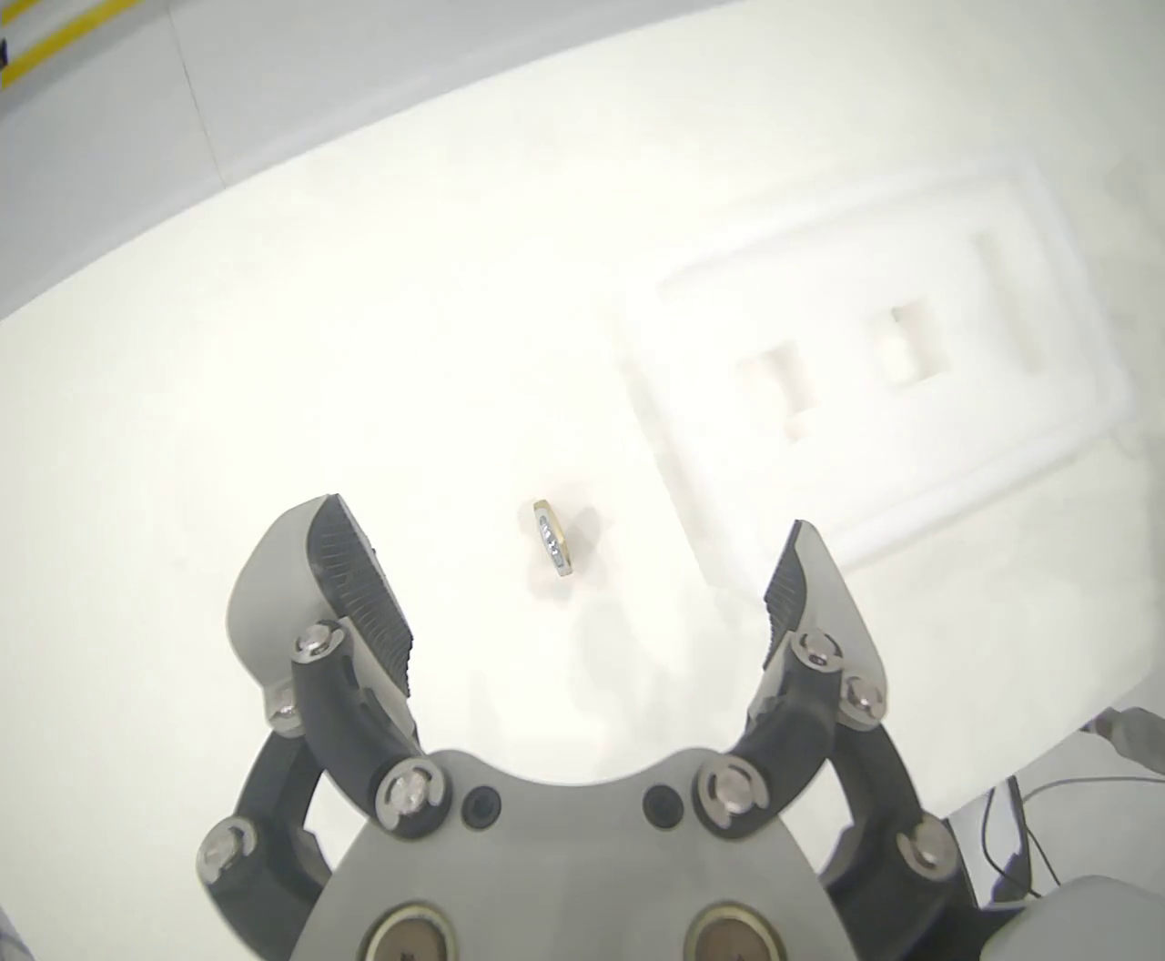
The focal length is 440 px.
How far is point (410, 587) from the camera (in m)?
0.26
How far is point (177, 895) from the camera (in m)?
0.25
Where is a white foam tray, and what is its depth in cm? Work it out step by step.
Position in the image: (863, 361)
Opposite edges: (810, 201), (940, 520)
Size in the image = √((940 - 810)² + (520 - 201)²) = 344 px
Physical size ≈ 20.0 cm
Depth = focal length × physical size / size in the image = 440 × 20.0 / 344 = 25.6 cm
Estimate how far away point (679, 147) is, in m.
0.28
